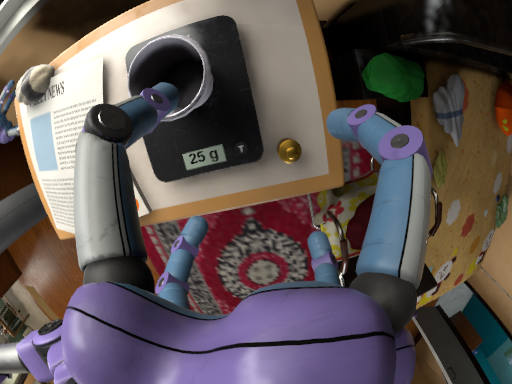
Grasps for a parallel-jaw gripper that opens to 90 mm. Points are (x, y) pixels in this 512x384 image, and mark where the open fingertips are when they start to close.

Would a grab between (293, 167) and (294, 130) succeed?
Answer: Yes

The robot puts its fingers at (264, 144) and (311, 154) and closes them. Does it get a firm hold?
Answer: Yes

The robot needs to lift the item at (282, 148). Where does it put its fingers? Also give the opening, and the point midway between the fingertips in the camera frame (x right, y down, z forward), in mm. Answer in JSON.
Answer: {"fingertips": [[274, 162], [301, 136]], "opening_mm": 55, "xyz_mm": [46, -61, 302]}

